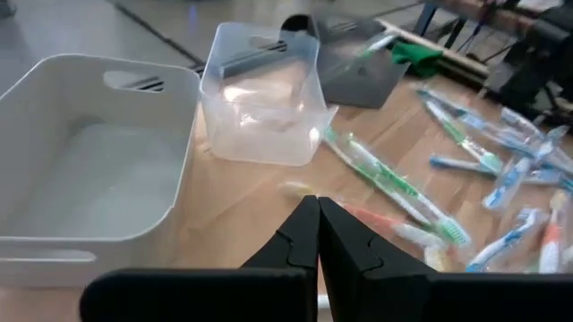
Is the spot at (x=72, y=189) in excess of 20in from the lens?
no

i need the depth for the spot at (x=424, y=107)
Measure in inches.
~19.7in

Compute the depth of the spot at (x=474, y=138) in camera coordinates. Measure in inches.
~17.9in

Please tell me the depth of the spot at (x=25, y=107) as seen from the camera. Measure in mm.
~235mm

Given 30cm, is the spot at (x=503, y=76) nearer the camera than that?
no

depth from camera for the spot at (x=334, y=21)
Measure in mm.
~573mm

